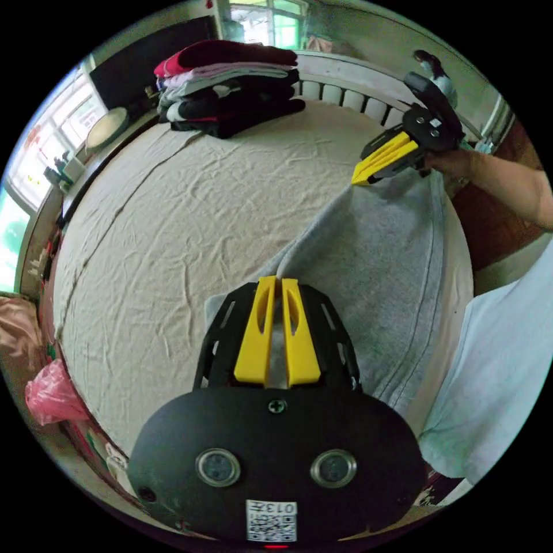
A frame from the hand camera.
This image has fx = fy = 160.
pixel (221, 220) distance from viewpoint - 222 millimetres
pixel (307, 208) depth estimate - 226 millimetres
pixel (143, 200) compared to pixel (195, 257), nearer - Pixel (195, 257)
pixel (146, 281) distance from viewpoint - 200 millimetres
